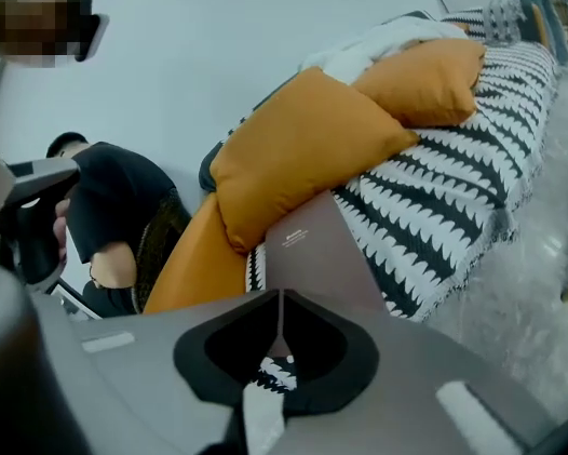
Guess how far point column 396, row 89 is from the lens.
206 millimeters
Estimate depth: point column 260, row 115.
351 millimeters
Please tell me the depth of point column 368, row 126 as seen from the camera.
233 millimeters
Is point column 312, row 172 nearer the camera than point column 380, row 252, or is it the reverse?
point column 380, row 252
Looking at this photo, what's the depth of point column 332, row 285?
186 millimeters
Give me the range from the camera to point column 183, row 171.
598 millimeters
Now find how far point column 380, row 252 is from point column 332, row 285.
75 millimeters
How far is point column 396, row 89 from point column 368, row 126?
109 millimeters
